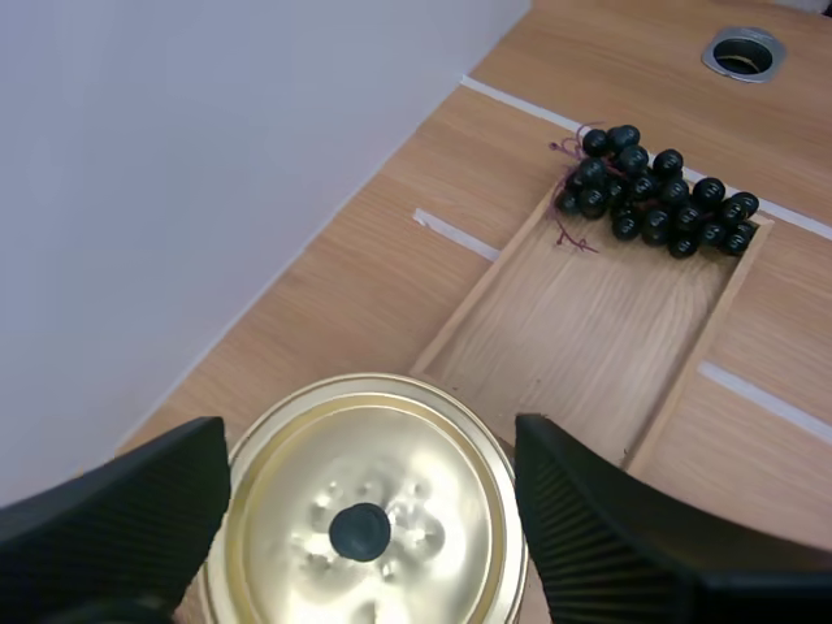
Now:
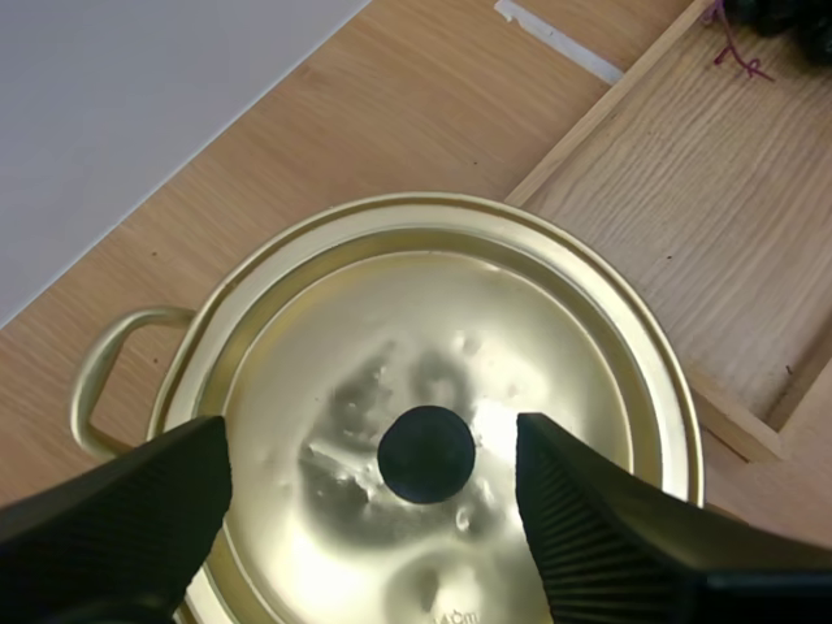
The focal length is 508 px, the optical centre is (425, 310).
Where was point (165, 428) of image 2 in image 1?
hidden
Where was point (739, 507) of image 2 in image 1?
hidden
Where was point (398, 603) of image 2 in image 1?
out of view
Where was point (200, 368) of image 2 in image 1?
hidden
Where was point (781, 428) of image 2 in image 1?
hidden
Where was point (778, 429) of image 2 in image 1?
hidden
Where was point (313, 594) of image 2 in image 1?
out of view
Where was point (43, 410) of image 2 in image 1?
hidden
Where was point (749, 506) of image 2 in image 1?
hidden
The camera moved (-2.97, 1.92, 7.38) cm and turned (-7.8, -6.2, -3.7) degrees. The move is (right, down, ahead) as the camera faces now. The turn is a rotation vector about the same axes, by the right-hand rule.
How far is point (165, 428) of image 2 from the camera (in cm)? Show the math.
In image 1: hidden, so can't triangulate
Depth by eye ≈ 15.8 cm
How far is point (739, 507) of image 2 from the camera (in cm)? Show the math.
In image 1: hidden, so can't triangulate
Depth by eye ≈ 22.0 cm
